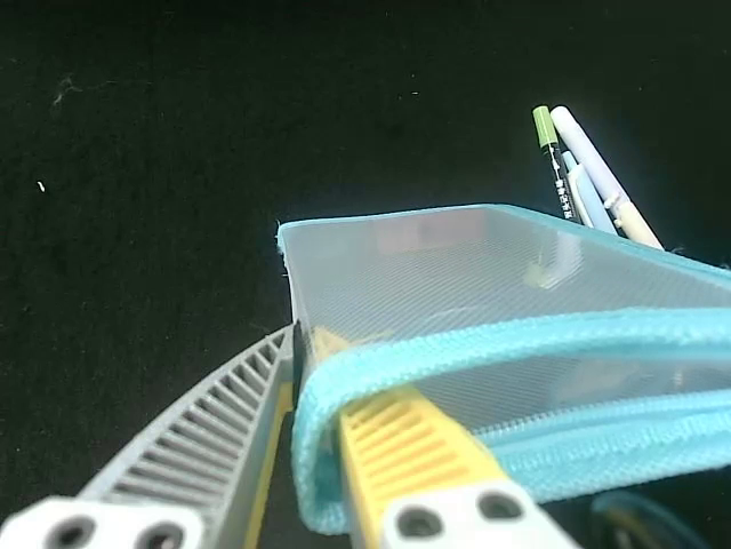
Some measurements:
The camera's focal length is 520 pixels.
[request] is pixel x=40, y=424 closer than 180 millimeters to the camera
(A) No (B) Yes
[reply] (A) No
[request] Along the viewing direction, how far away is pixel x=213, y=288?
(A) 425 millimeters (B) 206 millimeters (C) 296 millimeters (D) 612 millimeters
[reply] (C) 296 millimeters
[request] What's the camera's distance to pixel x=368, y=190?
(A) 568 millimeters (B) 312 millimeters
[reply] (B) 312 millimeters
